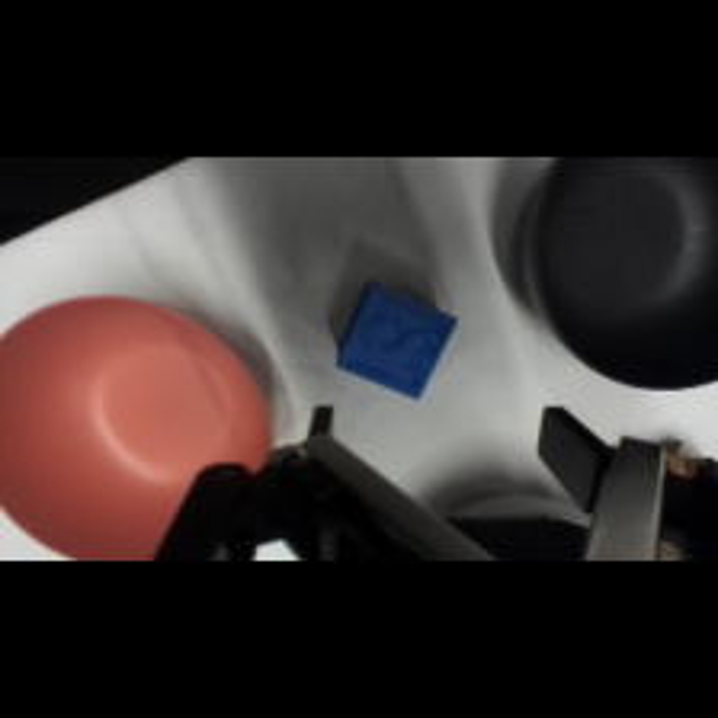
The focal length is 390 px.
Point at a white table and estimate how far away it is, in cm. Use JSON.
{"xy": [466, 434], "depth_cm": 29.0}
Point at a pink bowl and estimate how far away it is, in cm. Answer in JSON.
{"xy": [129, 418], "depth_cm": 27.7}
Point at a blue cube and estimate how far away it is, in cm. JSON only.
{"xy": [395, 341], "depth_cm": 22.7}
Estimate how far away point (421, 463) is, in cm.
29.4
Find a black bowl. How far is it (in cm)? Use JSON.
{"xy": [626, 264], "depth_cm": 26.6}
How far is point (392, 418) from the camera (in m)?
0.286
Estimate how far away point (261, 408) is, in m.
0.249
